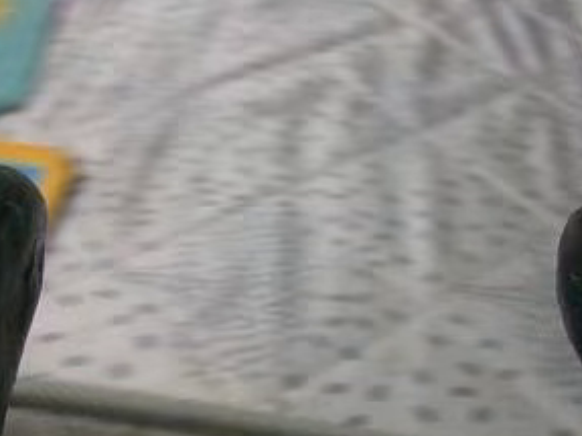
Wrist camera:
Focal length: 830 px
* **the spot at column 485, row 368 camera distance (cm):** 34.8
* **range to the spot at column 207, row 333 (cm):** 34.5
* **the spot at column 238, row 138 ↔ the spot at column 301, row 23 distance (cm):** 14.7
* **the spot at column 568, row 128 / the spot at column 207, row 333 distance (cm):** 26.7
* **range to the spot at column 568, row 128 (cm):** 49.4
